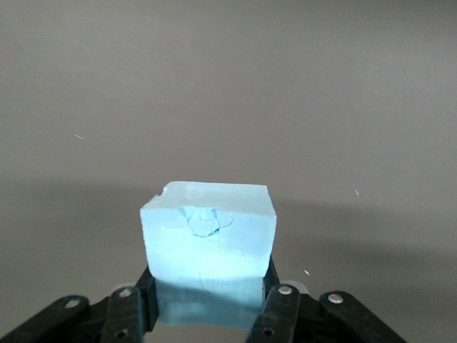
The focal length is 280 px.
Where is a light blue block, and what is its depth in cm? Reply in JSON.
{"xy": [208, 232], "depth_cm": 11.8}
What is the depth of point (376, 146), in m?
0.403
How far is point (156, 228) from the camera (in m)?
0.118
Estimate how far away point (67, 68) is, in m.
0.396
